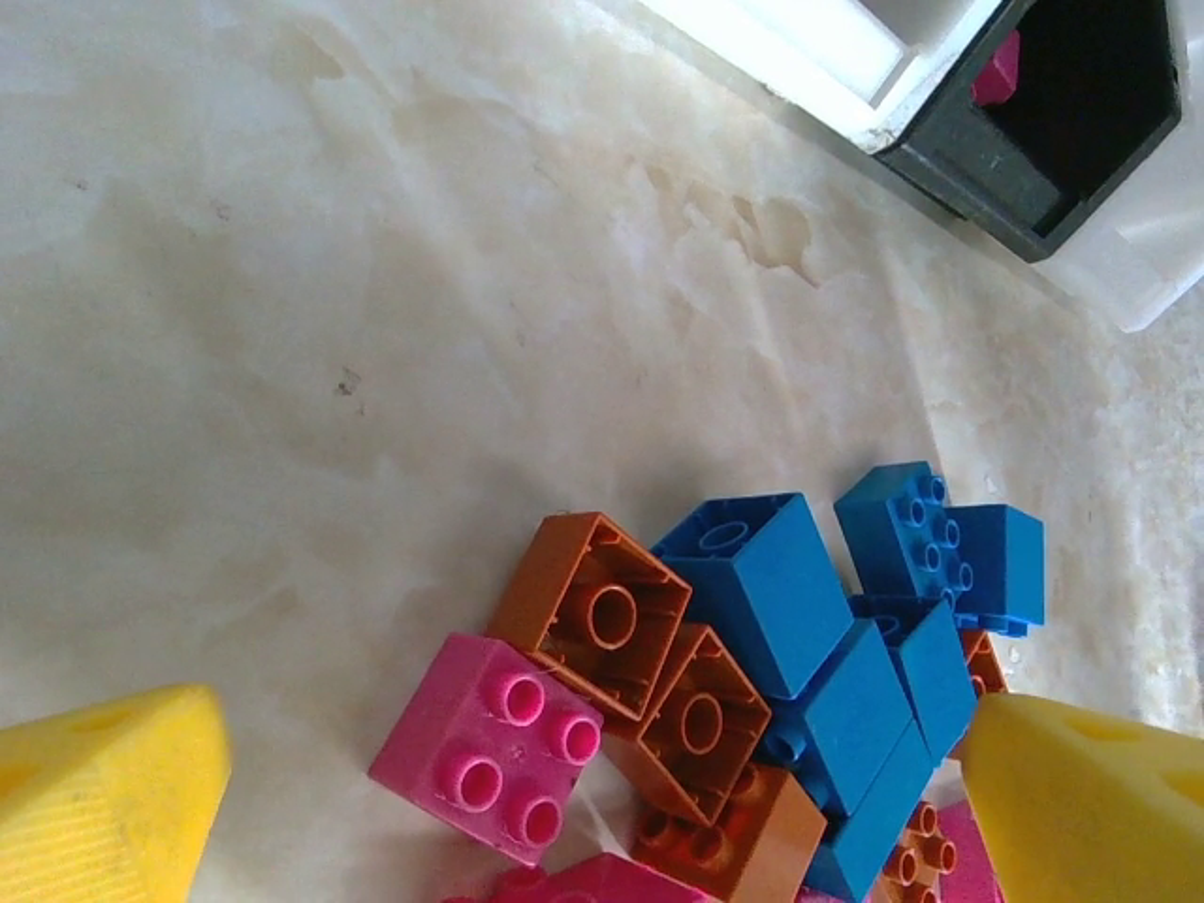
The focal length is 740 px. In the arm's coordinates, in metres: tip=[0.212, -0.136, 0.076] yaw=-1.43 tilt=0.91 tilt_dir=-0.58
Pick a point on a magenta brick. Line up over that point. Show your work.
Magenta brick: pixel (486, 751)
Going straight down, the gripper lands at: (378, 679)
Offset right in the image ≈ 0.011 m
Offset up in the image ≈ -0.012 m
Image right, in the arm's axes = (cos(yaw), sin(yaw)) = (cos(-1.43), sin(-1.43)) = (0.140, -0.990)
Image up, in the arm's axes = (-sin(yaw), cos(yaw)) = (0.990, 0.140)
Move = offset right × image right + offset up × image up = 0.011 × (0.140, -0.990) + (-0.012) × (0.990, 0.140) = (-0.010, -0.013) m
Goal = tip + move = (0.212, -0.136) + (-0.010, -0.013) = (0.202, -0.149) m
Length of the move = √((-0.010)² + (-0.013)²) = 0.016 m
Lined up before moving (within 0.02 m)? 0.016 < 0.02, so yes
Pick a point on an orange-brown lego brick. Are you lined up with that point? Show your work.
Orange-brown lego brick: pixel (755, 856)
Going straight down, the gripper lands at: (378, 679)
Offset right in the image ≈ 0.072 m
Offset up in the image ≈ -0.039 m
Image right, in the arm's axes = (cos(yaw), sin(yaw)) = (cos(-1.43), sin(-1.43)) = (0.140, -0.990)
Image up, in the arm's axes = (-sin(yaw), cos(yaw)) = (0.990, 0.140)
Move = offset right × image right + offset up × image up = 0.072 × (0.140, -0.990) + (-0.039) × (0.990, 0.140) = (-0.029, -0.077) m
Goal = tip + move = (0.212, -0.136) + (-0.029, -0.077) = (0.183, -0.213) m
Length of the move = √((-0.029)² + (-0.077)²) = 0.082 m
Lined up (within 0.02 m)? 0.082 ≥ 0.02, so no
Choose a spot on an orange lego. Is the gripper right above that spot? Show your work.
Orange lego: pixel (591, 606)
Going straight down, the gripper lands at: (378, 679)
Offset right in the image ≈ 0.033 m
Offset up in the image ≈ 0.014 m
Image right, in the arm's axes = (cos(yaw), sin(yaw)) = (cos(-1.43), sin(-1.43)) = (0.140, -0.990)
Image up, in the arm's axes = (-sin(yaw), cos(yaw)) = (0.990, 0.140)
Move = offset right × image right + offset up × image up = 0.033 × (0.140, -0.990) + 0.014 × (0.990, 0.140) = (0.018, -0.031) m
Goal = tip + move = (0.212, -0.136) + (0.018, -0.031) = (0.230, -0.167) m
Length of the move = √(0.018² + (-0.031)²) = 0.036 m
Lined up (within 0.02 m)? 0.036 ≥ 0.02, so no
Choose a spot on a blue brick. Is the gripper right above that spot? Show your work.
Blue brick: pixel (755, 563)
Going straight down, the gripper lands at: (378, 679)
Offset right in the image ≈ 0.073 m
Offset up in the image ≈ 0.023 m
Image right, in the arm's axes = (cos(yaw), sin(yaw)) = (cos(-1.43), sin(-1.43)) = (0.140, -0.990)
Image up, in the arm's axes = (-sin(yaw), cos(yaw)) = (0.990, 0.140)
Move = offset right × image right + offset up × image up = 0.073 × (0.140, -0.990) + 0.023 × (0.990, 0.140) = (0.033, -0.069) m
Goal = tip + move = (0.212, -0.136) + (0.033, -0.069) = (0.245, -0.205) m
Length of the move = √(0.033² + (-0.069)²) = 0.076 m
Lined up (within 0.02 m)? 0.076 ≥ 0.02, so no
